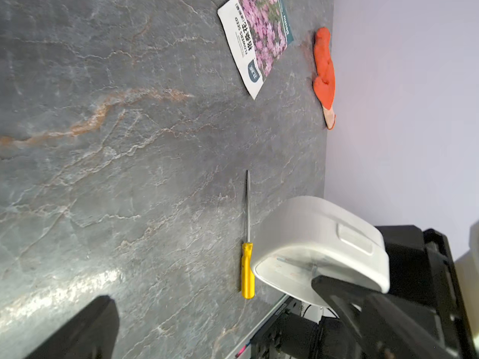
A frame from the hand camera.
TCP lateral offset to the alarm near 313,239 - 0.045 m right
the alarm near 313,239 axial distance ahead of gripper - 0.051 m
